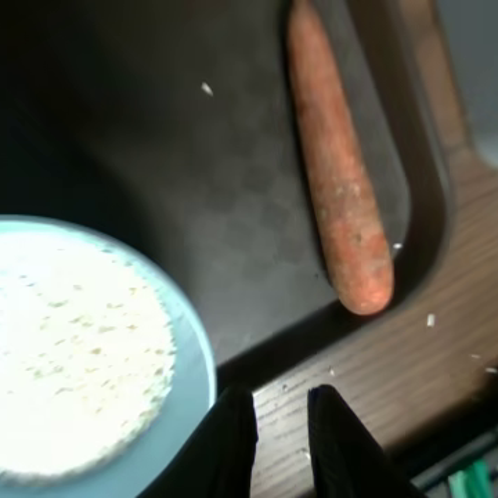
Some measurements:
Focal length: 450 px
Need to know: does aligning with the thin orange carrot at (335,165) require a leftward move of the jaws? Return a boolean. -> False
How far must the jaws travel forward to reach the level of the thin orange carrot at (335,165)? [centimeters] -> Approx. 10.2 cm.
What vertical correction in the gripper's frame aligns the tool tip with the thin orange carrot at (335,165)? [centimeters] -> Up: 2.4 cm.
